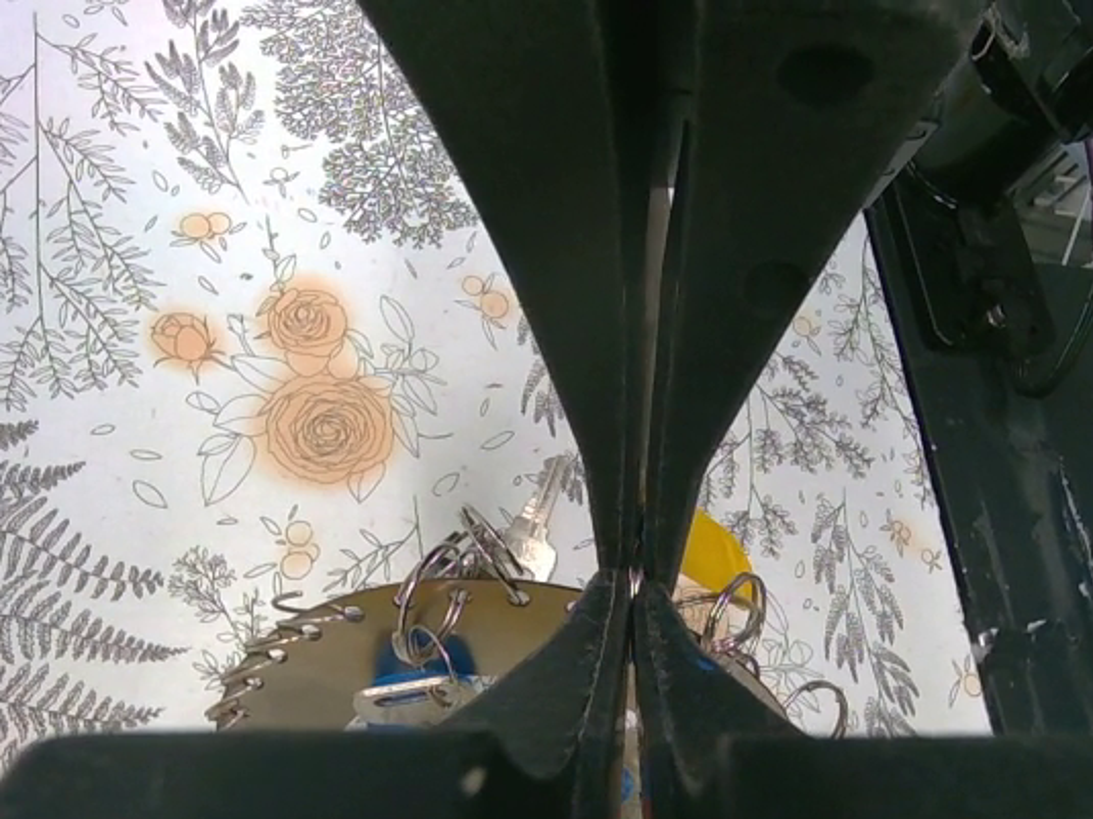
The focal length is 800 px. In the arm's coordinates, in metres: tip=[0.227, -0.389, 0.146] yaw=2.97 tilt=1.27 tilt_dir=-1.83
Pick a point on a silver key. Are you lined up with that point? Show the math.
Silver key: pixel (528, 532)
Where the gripper would land if lowered vertically: (531, 689)
Offset right in the image ≈ -0.004 m
Offset up in the image ≈ 0.053 m
Image right, in the arm's axes = (cos(yaw), sin(yaw)) = (cos(2.97), sin(2.97)) = (-0.985, 0.171)
Image up, in the arm's axes = (-sin(yaw), cos(yaw)) = (-0.171, -0.985)
Move = offset right · image right + offset up · image up = -0.004 · (-0.985, 0.171) + 0.053 · (-0.171, -0.985) = (-0.005, -0.053) m
Target = tip + move = (0.227, -0.389) + (-0.005, -0.053) = (0.222, -0.442) m
Distance to move = √((-0.005)² + (-0.053)²) = 0.053 m
Lined up (within 0.02 m)? 0.053 ≥ 0.02, so no
